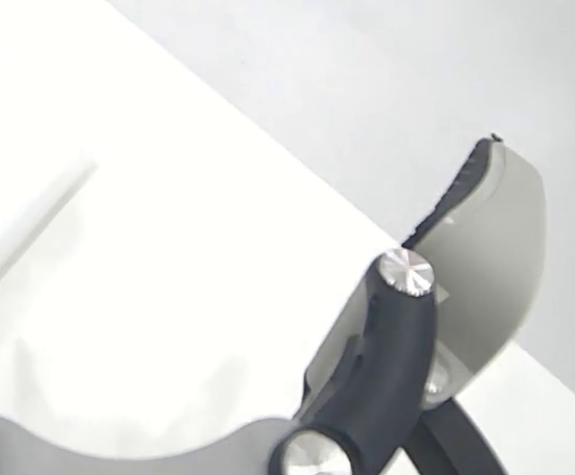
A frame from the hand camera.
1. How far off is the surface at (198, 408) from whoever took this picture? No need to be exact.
32 cm
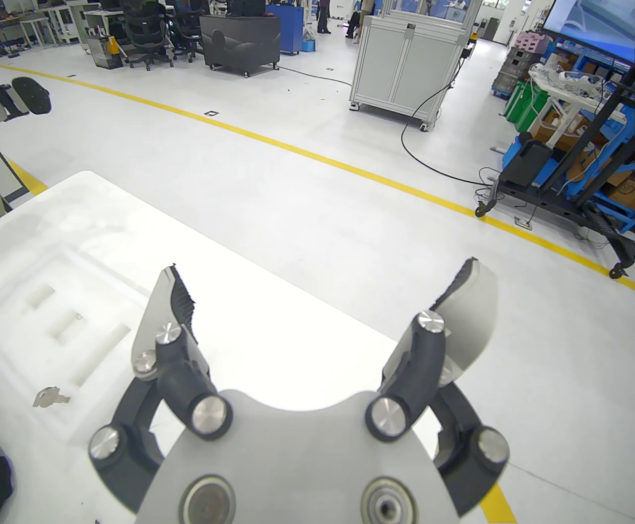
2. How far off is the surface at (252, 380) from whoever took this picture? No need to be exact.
35 cm
